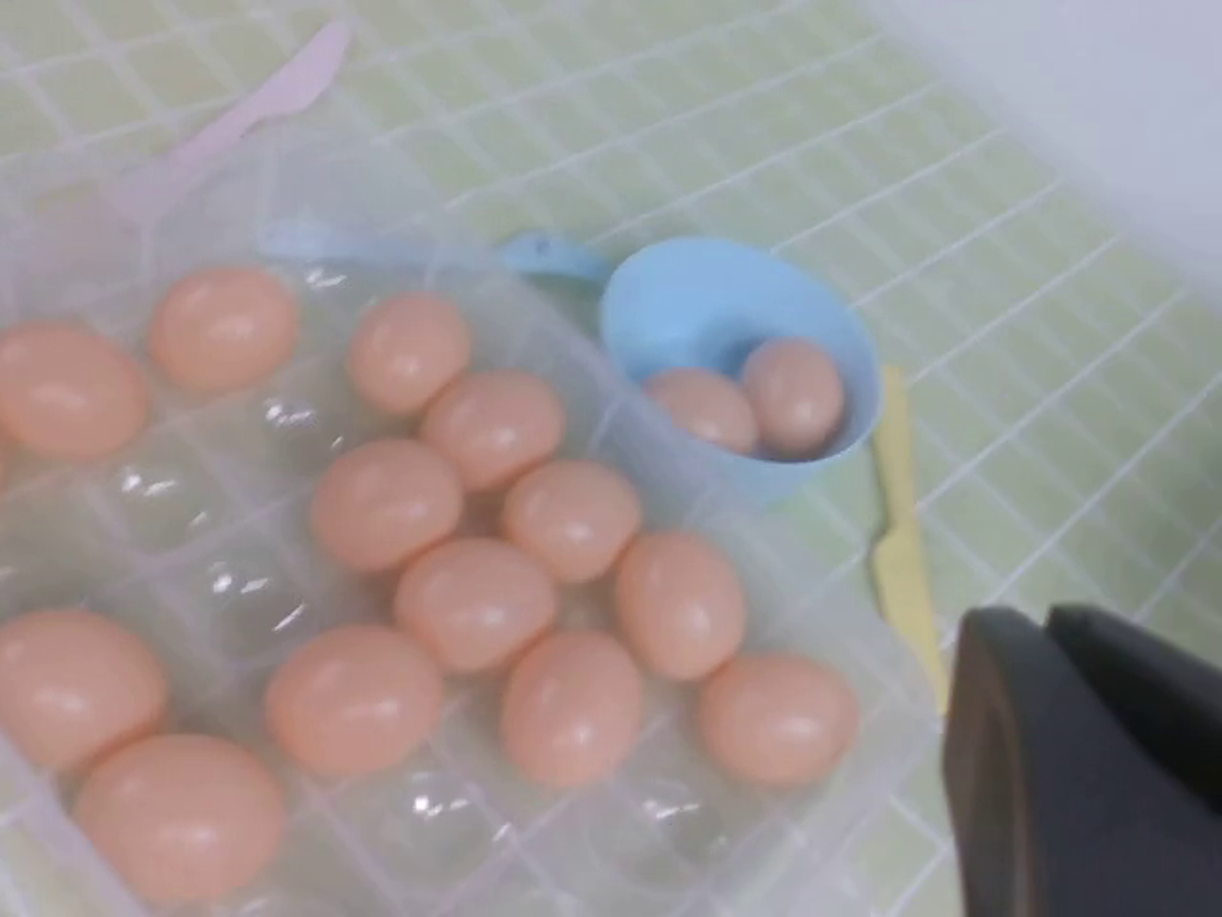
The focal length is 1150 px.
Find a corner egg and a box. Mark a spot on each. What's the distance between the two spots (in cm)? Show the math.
Corner egg: at (772, 717), depth ≈ 38.0 cm
Box: at (191, 543), depth ≈ 39.0 cm
Difference across the image ≈ 20.2 cm
Depth difference = 39.0 − 38.0 = 1.0 cm
Distance = √(difference across the image² + depth difference²) = √(20.2² + 1.0²) = 20.2 cm
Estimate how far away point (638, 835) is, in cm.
37.5
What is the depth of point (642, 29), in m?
0.67
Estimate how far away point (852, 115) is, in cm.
68.1
